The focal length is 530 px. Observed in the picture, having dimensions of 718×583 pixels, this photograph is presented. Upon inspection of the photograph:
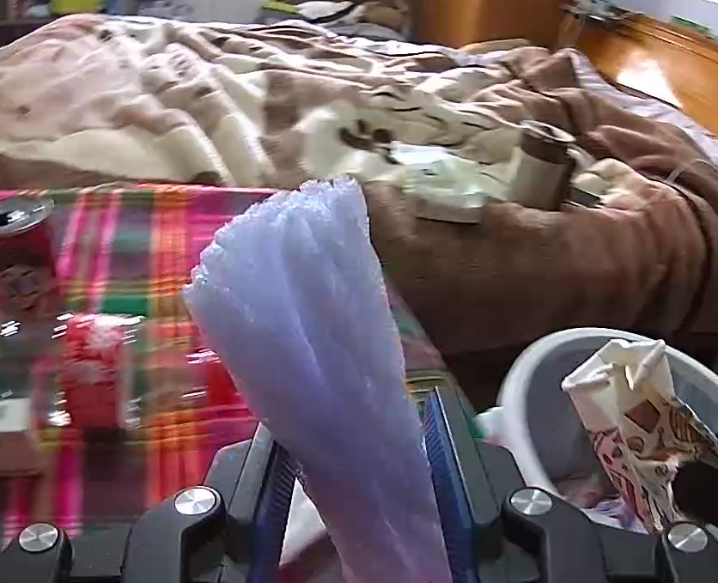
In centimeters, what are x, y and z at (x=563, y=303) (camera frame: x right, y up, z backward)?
(28.7, -1.9, -70.5)

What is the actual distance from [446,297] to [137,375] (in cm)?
42.2

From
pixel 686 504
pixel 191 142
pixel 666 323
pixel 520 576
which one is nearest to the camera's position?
pixel 520 576

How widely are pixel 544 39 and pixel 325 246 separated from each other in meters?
2.267

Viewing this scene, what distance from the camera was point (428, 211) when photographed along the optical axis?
0.669 meters

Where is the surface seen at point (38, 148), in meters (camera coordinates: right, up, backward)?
(-0.433, 0.187, -0.598)

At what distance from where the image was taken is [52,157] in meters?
0.590

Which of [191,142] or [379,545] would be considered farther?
[191,142]

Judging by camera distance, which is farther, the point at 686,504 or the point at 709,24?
the point at 709,24

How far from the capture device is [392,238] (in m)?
0.641

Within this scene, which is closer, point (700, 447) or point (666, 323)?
point (700, 447)

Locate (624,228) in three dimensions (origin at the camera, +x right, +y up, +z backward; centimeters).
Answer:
(41.3, 9.4, -74.5)

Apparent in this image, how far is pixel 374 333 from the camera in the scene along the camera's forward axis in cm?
9.6

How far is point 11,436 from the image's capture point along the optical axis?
20.3cm

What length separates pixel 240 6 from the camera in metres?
2.326

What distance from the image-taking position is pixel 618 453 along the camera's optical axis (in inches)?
6.05

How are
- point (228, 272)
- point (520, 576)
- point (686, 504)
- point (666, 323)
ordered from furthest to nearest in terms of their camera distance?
1. point (666, 323)
2. point (686, 504)
3. point (228, 272)
4. point (520, 576)

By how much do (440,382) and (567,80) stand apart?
1.380 metres

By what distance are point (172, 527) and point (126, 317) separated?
0.288 meters

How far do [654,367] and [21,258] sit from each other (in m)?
0.312

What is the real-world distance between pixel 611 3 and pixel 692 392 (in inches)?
71.19

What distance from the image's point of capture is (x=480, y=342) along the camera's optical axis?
68.0 centimetres

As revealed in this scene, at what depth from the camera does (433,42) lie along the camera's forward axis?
2275mm
